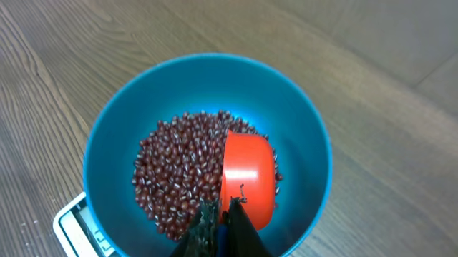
Q: Vertically, in the tool's frame, how far is it from the tool tip's line to the blue bowl at column 210, row 82, in m? Roughly is fine.
A: Moving 0.02m up aligns it.
Q: lateral delta fingertips to the scoop at column 248, row 165
I need it in m. Roughly is fine.
A: Approximately 0.01m right.
Q: How far into the scene is the scoop at column 248, row 165, counting from the camera, in m? Roughly is fine.
A: Approximately 0.12m.
Q: Please estimate how far the blue bowl at column 210, row 82 lies ahead of the gripper tips along its pointing axis. I need it in m. Roughly is fine.
A: Close to 0.14m.
Q: Is the blue bowl at column 210, row 82 left or right of the robot hand?
A: Should be left.
